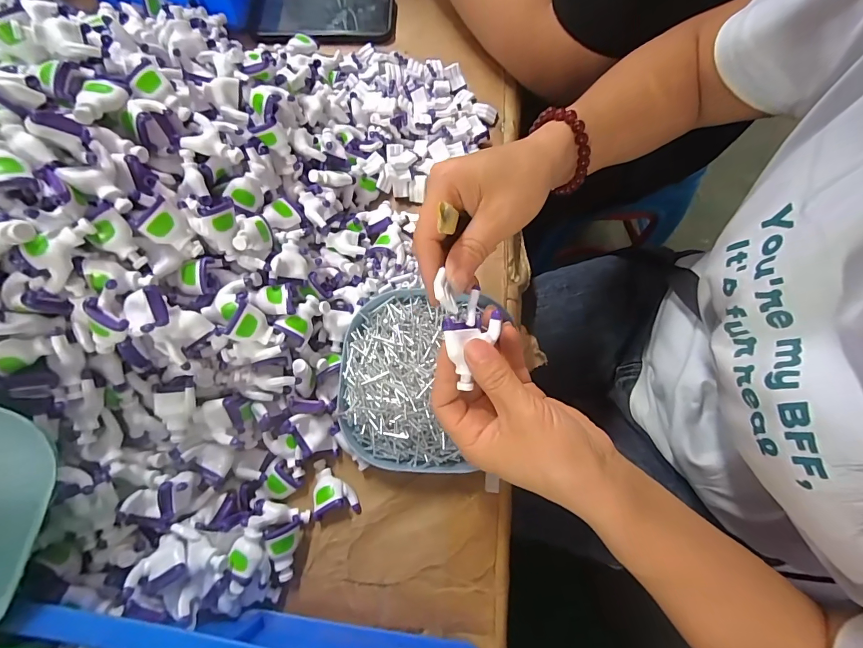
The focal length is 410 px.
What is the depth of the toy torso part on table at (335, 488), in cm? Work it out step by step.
Edge pixels: (320, 460), (320, 519)
True span ≈ 4.5 cm
Span in the image = 519 − 460 = 59 px
Depth = focal length × true span ÷ span in the image = 410 × 4.5 ÷ 59 = 31.3 cm
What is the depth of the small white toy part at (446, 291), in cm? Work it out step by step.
Edge pixels: (438, 269), (453, 314)
True span ≈ 2.7 cm
Span in the image = √((453 − 438)² + (314 − 269)²) = 47 px
Depth = focal length × true span ÷ span in the image = 410 × 2.7 ÷ 47 = 23.6 cm
